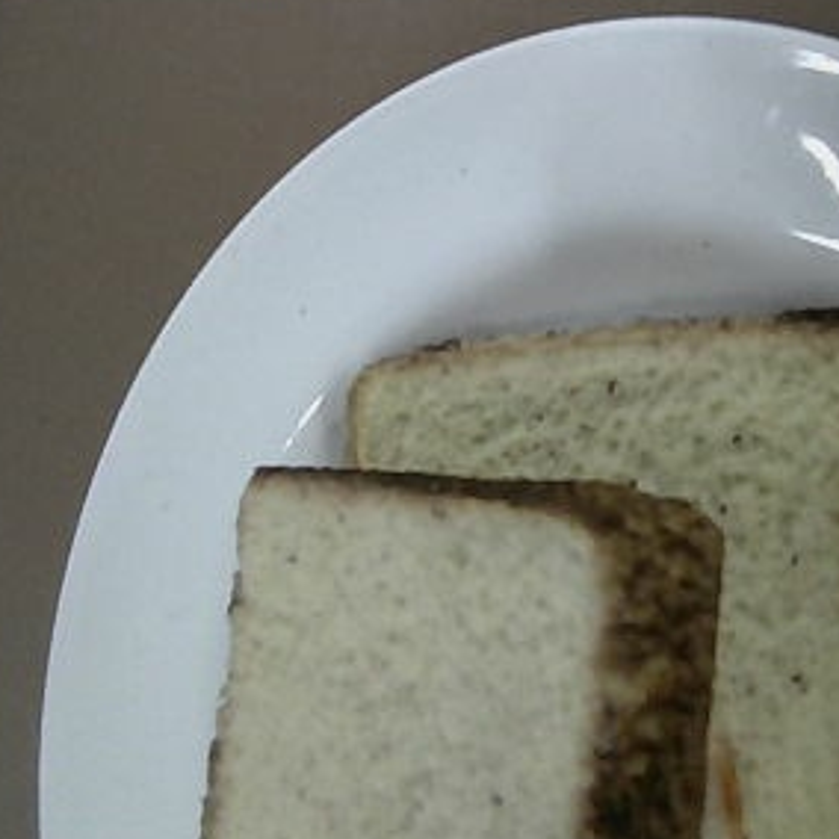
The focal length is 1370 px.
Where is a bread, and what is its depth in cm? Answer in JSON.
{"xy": [459, 766], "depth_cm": 14.7}
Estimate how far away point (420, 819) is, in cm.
14.8
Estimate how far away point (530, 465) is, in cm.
23.3
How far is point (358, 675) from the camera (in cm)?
15.5
